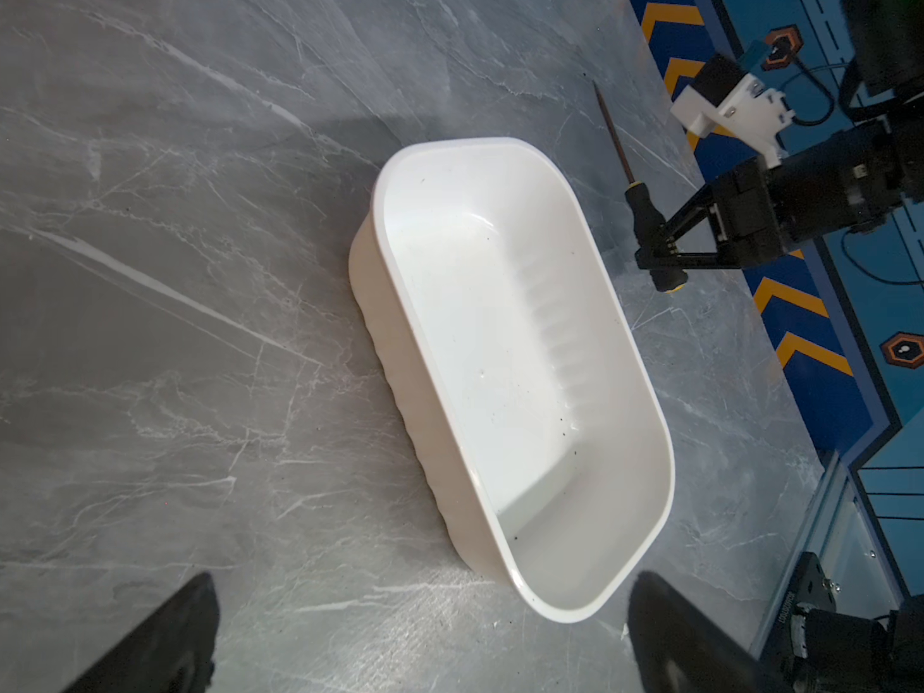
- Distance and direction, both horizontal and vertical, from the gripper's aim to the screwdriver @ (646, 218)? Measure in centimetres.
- right 20 centimeters / up 2 centimeters
